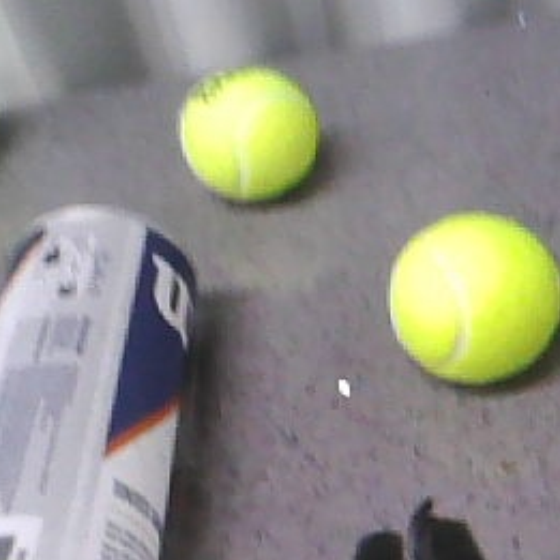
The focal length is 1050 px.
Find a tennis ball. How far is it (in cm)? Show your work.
Pixel: (477, 277)
Edge pixels: (475, 213), (475, 382)
Size in the image = 382 - 213 = 169 px
Physical size: about 6.5 cm
Distance = focal length * physical size / size in the image = 1050 * 6.5 / 169 = 40.4 cm
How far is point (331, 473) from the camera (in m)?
0.401
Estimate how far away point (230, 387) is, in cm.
44.5
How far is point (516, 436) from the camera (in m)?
0.401
